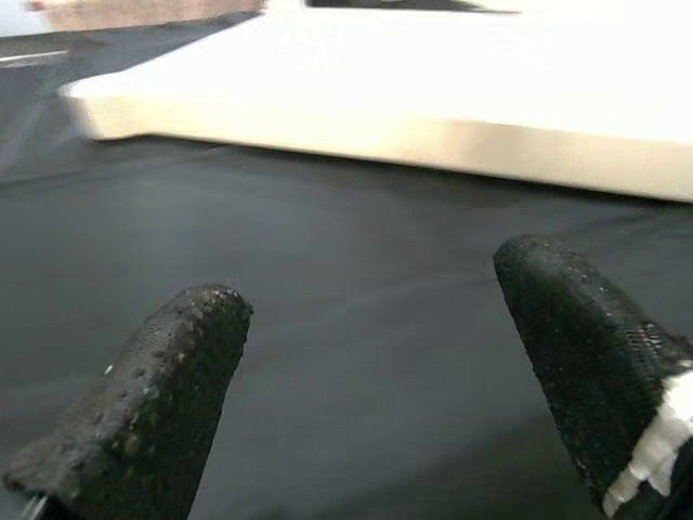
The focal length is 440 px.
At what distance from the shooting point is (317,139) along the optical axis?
0.31m

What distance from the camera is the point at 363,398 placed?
174mm

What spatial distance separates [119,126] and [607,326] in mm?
375

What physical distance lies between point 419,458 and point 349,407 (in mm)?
32

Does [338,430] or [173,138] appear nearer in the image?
[338,430]

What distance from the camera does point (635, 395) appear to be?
6.1 cm

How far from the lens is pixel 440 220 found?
0.26 m

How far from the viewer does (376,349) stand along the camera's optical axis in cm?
19.1

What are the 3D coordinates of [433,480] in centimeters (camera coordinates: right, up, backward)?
(2.9, -7.6, -14.8)

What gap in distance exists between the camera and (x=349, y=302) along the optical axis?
0.697 ft

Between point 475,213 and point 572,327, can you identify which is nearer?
point 572,327

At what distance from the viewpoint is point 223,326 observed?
0.09 metres

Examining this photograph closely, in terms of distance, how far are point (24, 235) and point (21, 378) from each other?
0.12 meters

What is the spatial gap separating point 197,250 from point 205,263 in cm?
1.4

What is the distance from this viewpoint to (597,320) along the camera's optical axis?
6.9 centimetres

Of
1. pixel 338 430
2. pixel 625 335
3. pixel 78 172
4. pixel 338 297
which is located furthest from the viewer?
pixel 78 172

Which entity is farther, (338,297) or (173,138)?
(173,138)

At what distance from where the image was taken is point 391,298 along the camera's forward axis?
21.3 centimetres

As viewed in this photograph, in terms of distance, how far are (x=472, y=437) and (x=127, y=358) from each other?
13.0cm

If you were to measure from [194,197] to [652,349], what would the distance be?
27.7 cm

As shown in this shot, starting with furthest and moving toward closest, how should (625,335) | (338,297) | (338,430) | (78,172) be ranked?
(78,172) → (338,297) → (338,430) → (625,335)

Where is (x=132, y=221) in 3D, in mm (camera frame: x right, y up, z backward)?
(-134, 23, -274)

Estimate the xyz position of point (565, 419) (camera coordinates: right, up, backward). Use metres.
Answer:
(0.039, -0.029, -0.078)
